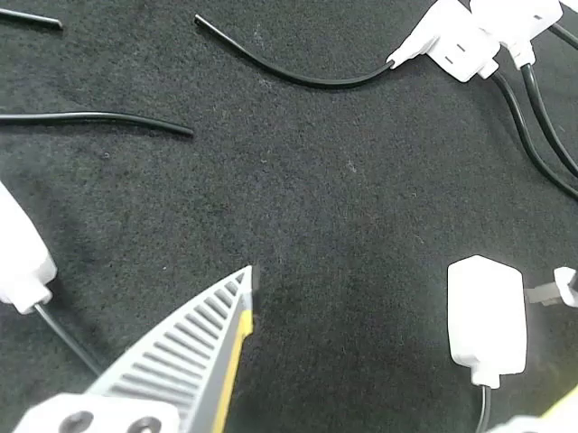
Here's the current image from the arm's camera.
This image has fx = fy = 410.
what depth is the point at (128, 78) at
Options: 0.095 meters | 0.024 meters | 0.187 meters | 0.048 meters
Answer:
0.187 meters
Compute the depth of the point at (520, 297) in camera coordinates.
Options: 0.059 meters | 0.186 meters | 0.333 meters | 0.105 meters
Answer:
0.186 meters
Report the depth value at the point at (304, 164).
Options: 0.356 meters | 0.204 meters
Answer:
0.204 meters
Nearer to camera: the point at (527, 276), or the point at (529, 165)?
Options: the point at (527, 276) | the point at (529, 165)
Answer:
the point at (527, 276)
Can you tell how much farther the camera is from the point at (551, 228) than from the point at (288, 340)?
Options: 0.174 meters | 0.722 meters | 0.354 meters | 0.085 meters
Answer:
0.085 meters
